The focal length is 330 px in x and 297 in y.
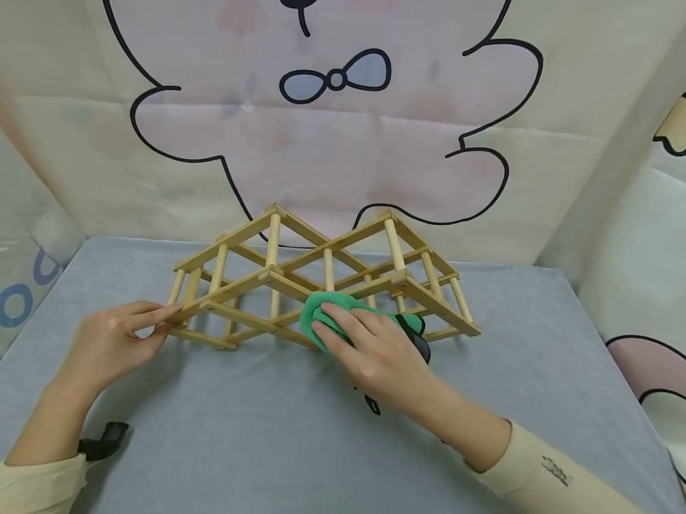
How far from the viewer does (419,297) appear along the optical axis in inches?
15.95

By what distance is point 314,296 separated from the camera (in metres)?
0.385

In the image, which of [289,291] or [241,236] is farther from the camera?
[241,236]

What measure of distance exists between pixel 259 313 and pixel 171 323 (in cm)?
15.3

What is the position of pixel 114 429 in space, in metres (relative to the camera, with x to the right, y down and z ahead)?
(-0.287, 0.240, 0.401)

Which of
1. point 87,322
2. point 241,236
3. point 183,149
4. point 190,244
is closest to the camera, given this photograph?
point 87,322

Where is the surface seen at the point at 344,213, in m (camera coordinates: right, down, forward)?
(0.002, -0.097, 0.664)

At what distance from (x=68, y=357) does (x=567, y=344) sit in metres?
0.767

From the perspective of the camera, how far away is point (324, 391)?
50.0 cm

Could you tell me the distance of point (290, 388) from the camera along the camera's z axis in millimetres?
498

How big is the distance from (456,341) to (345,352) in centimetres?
33.1

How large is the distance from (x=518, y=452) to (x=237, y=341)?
38.3 cm

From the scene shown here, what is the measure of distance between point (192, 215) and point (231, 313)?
308 millimetres

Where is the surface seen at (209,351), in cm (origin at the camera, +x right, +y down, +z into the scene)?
(-21.3, 16.6, 51.7)

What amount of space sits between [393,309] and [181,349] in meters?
0.367

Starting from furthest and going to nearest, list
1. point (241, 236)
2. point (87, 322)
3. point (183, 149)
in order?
point (183, 149) > point (241, 236) > point (87, 322)

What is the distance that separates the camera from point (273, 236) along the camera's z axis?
1.312ft

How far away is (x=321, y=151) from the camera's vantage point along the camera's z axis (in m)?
0.569

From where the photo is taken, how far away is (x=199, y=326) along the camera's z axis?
543mm

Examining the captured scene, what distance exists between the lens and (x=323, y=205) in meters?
0.649

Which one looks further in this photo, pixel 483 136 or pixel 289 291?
pixel 483 136

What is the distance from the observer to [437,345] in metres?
0.591

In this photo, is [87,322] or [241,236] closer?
[87,322]
